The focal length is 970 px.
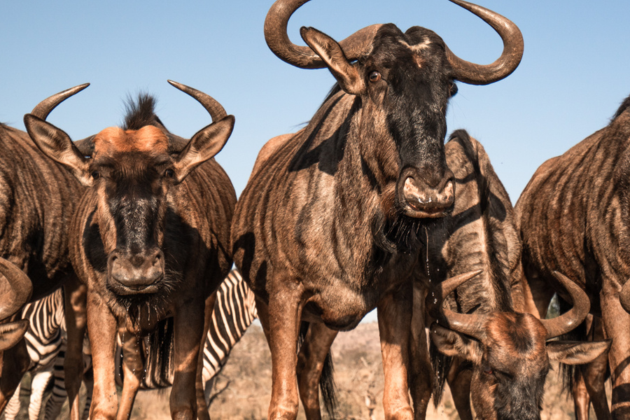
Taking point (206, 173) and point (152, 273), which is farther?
point (206, 173)

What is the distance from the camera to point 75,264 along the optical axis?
7.78 m

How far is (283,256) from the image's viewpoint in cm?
685

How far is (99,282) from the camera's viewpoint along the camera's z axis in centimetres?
700

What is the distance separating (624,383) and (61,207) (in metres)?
5.29

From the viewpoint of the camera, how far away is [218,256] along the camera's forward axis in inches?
316

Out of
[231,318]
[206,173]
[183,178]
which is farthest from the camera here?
[231,318]

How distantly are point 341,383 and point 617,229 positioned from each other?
9.27m

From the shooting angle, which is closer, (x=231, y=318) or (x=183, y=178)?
(x=183, y=178)

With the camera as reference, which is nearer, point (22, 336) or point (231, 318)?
point (22, 336)

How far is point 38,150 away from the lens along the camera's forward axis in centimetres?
977

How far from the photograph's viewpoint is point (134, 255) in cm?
616

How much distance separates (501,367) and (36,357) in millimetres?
8925

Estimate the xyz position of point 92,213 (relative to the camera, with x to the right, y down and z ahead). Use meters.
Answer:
(-1.66, 0.03, 7.36)

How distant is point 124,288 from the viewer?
612 cm

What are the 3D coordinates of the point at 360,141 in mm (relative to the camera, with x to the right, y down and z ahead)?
(312, -475, 6663)

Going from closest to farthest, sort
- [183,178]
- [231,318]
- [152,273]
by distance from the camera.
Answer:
[152,273] → [183,178] → [231,318]

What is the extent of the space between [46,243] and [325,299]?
3362 millimetres

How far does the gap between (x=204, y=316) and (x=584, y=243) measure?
3293 mm

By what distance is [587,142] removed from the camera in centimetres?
973

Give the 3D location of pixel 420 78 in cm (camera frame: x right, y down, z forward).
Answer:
(68, -84, 621)

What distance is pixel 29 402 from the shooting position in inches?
623

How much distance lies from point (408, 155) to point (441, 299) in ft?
4.98
